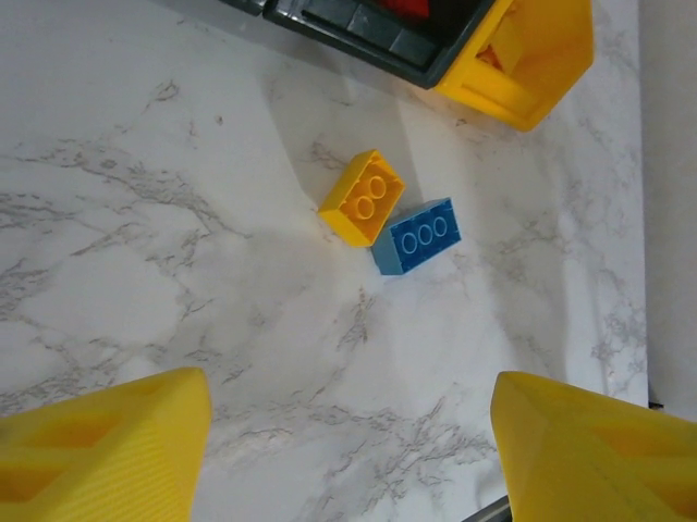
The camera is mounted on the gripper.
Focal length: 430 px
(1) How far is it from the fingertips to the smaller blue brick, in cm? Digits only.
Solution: 18.7
